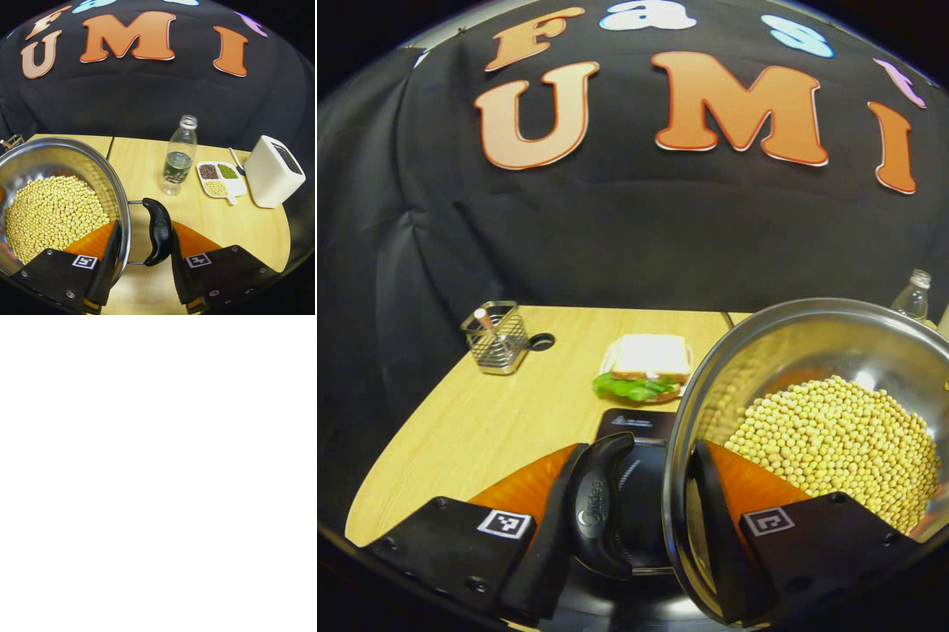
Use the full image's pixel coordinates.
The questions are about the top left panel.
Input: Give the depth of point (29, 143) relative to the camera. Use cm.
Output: 18
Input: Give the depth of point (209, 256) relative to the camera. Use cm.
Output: 6
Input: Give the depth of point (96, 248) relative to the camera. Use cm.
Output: 8
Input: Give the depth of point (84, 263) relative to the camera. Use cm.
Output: 5
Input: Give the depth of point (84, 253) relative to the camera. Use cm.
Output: 7
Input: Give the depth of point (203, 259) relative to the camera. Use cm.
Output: 6
